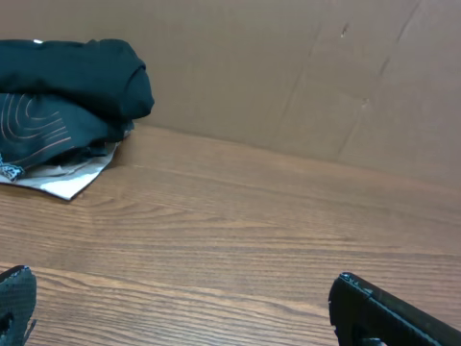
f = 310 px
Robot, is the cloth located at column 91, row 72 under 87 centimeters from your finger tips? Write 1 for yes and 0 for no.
1
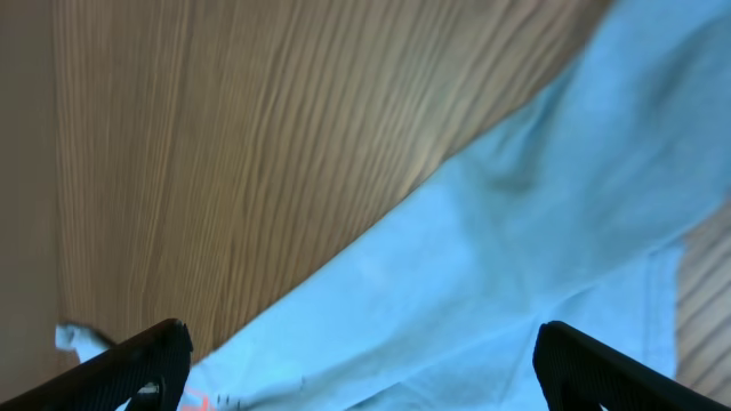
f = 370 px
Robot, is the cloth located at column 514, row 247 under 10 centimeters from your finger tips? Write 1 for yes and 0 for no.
0
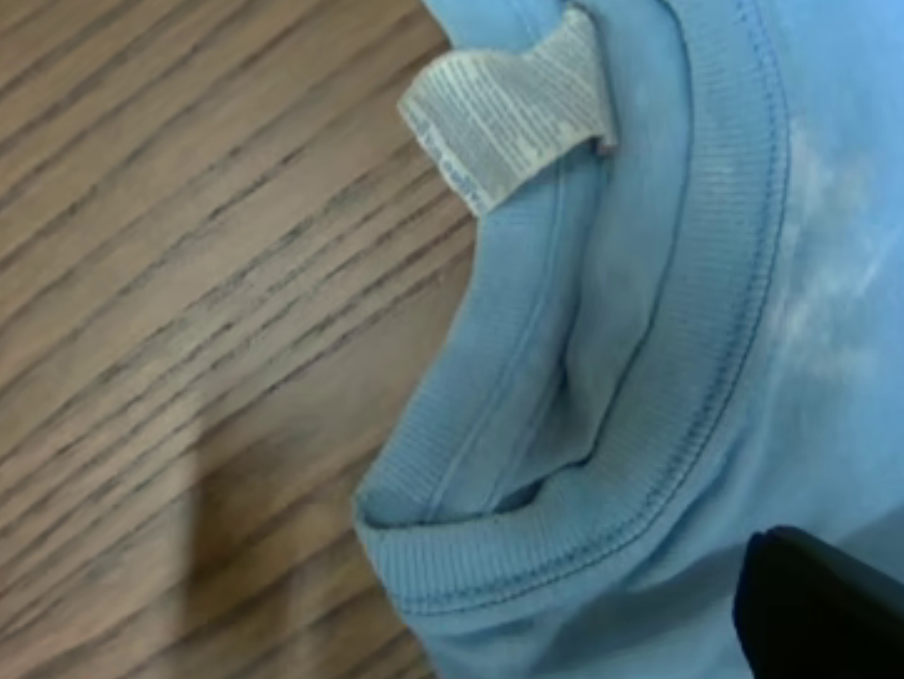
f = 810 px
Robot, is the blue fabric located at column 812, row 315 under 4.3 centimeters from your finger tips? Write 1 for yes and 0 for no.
0
